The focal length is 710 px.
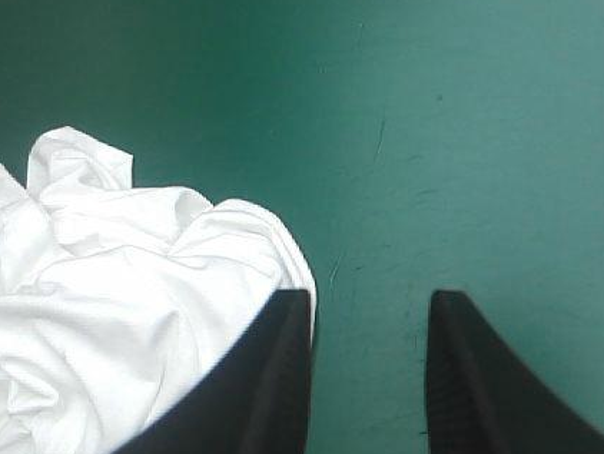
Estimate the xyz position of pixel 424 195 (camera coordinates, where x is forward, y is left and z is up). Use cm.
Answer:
(38.6, -6.7, 1.7)

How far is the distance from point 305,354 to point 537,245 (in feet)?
0.912

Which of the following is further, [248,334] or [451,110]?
[451,110]

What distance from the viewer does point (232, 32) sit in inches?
17.07

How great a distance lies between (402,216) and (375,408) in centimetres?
10.1

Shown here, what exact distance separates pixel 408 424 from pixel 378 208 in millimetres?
113

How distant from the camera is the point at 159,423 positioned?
8.3 cm

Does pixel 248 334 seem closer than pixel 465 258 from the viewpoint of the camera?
Yes

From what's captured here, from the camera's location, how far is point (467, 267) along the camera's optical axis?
37.4 centimetres

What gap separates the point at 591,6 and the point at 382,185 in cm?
15.4

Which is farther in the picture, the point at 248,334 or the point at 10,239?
the point at 10,239

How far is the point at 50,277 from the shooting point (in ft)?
1.407

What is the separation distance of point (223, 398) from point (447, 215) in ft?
1.009

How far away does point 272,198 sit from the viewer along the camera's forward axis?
1.347 ft

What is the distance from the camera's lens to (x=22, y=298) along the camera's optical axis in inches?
16.66

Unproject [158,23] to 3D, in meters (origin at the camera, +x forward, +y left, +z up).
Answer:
(0.449, 0.091, 0.129)

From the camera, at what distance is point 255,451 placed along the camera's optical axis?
0.248 ft

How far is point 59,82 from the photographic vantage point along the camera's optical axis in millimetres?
462

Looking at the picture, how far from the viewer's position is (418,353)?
0.375 m

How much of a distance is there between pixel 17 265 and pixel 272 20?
0.207 meters

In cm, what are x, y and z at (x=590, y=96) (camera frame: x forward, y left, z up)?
(36.8, -15.6, 7.0)
